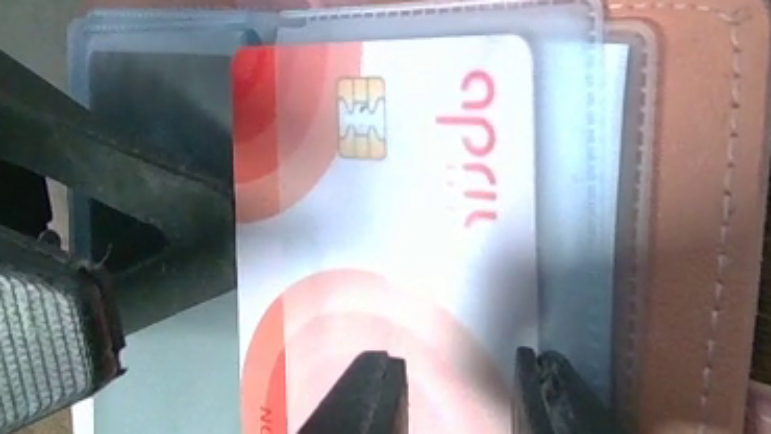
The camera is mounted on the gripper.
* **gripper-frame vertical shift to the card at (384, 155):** Up 2 centimetres
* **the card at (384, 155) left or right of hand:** Left
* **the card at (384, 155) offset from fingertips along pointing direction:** 2 centimetres
